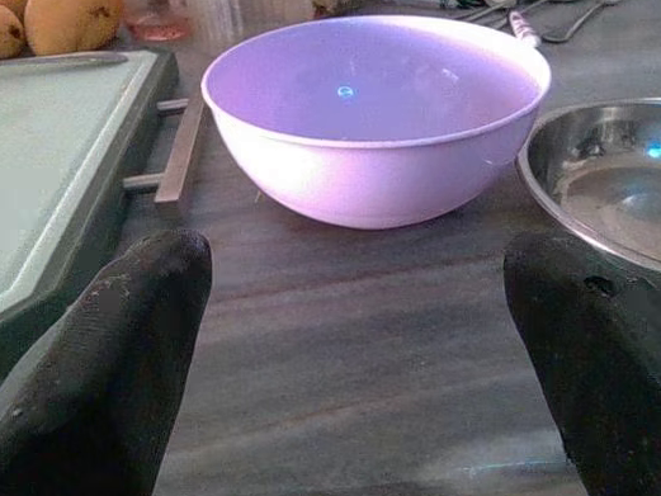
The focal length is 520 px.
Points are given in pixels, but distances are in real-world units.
The distance from the spot at pixel (404,46) to the spot at pixel (112,168) is 15.5 centimetres.
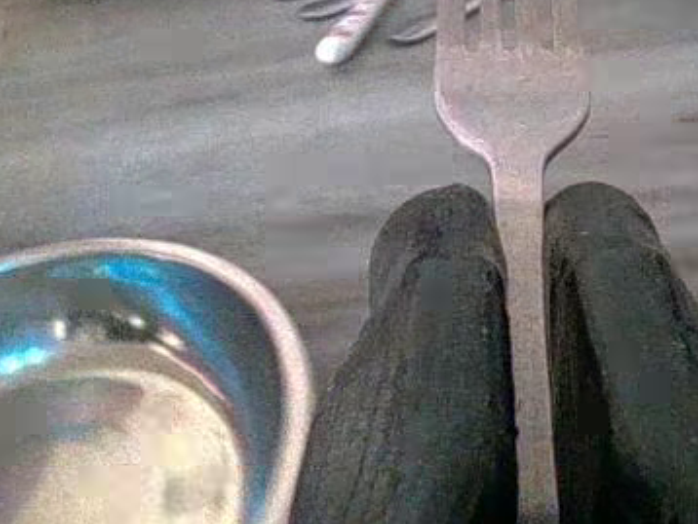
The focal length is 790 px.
The distance from the spot at pixel (642,343) to the spot at pixel (299,256) is 18.2 centimetres.
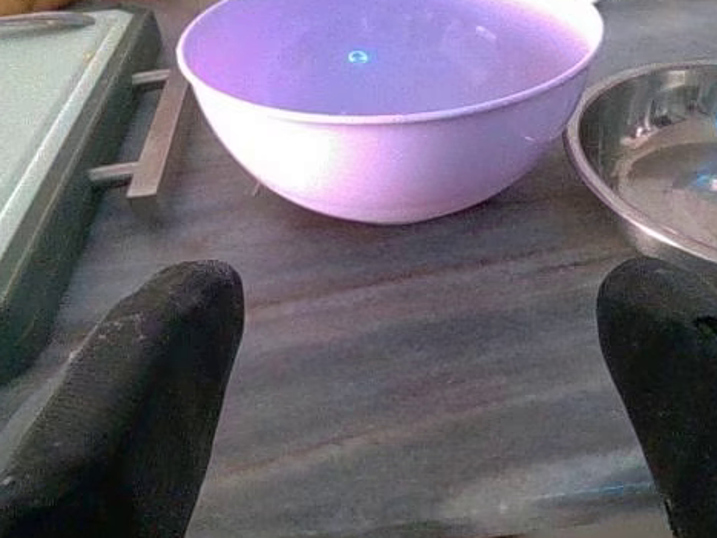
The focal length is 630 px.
The distance from the spot at pixel (485,306) to the spot at pixel (407,189) is 4.3 centimetres.
